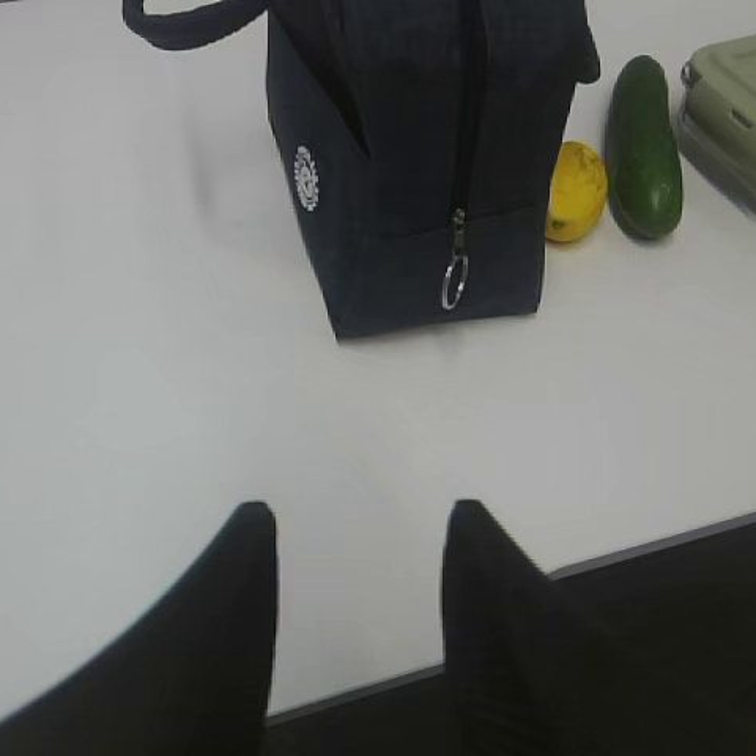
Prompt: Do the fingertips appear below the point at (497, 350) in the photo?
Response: Yes.

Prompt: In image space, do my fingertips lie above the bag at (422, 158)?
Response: No.

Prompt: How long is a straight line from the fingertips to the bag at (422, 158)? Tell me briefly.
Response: Roughly 24.0 centimeters.

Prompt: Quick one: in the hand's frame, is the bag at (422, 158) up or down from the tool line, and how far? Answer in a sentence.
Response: It's 3.5 centimeters up in the gripper's frame.

